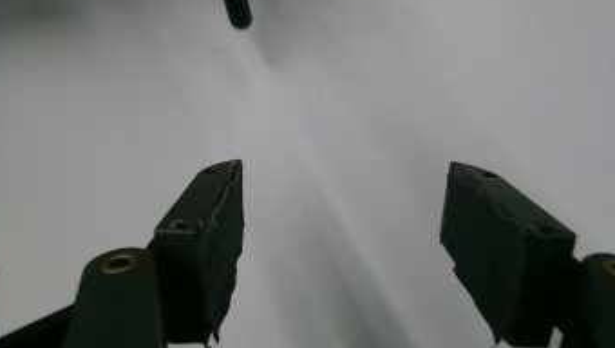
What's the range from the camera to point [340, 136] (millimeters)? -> approx. 195 mm
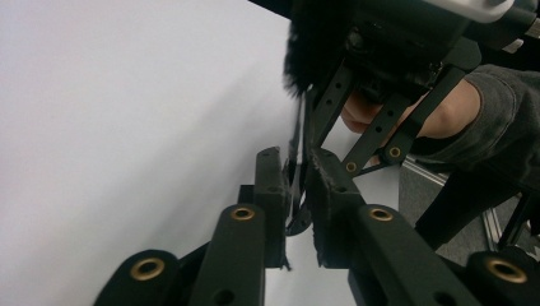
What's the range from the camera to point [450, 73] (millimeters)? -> approx. 146 mm
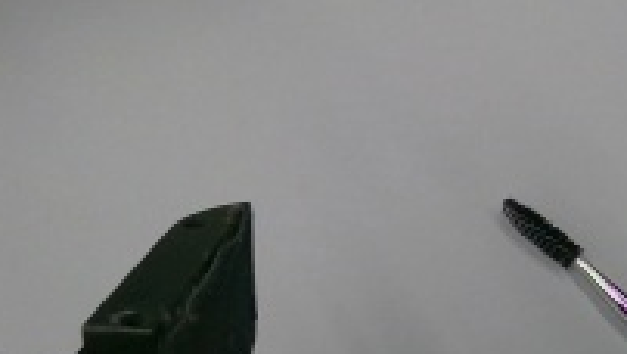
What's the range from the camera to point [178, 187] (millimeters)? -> approx. 224 mm
